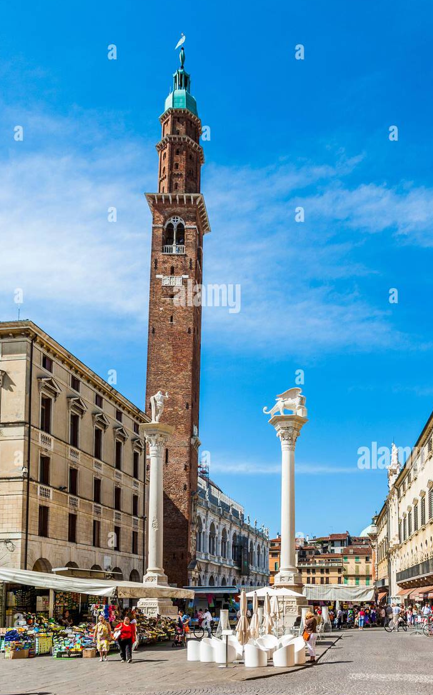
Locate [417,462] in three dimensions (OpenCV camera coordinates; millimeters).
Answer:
(14884, 8524, 66582)

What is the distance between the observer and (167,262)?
7805 cm

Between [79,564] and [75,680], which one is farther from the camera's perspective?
[79,564]

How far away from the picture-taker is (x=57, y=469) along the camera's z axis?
45.0 metres

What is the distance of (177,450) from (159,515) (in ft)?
111

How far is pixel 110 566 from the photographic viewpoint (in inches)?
2086

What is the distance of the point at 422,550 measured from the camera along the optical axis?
2416 inches

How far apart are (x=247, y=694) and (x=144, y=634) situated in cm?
1676

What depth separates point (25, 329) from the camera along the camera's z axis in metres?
41.4

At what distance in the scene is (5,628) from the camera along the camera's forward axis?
105 ft

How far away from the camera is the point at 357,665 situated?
2271 centimetres

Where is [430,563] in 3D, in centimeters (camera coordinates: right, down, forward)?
(1260, 1272, 5322)

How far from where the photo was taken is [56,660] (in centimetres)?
2650

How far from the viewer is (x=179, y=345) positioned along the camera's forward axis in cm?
7618

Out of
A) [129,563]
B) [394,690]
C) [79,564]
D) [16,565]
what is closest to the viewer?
[394,690]

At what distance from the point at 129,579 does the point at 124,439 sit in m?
8.90

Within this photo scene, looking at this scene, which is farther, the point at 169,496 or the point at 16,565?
the point at 169,496

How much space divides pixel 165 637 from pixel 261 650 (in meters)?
15.0

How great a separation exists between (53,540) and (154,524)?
271 inches

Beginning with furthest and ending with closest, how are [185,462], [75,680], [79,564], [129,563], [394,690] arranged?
[185,462] > [129,563] > [79,564] > [75,680] > [394,690]

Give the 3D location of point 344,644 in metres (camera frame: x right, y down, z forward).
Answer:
(4.80, 11.12, 33.90)

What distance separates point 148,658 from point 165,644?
26.8 ft

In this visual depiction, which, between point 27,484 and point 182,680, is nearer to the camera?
point 182,680
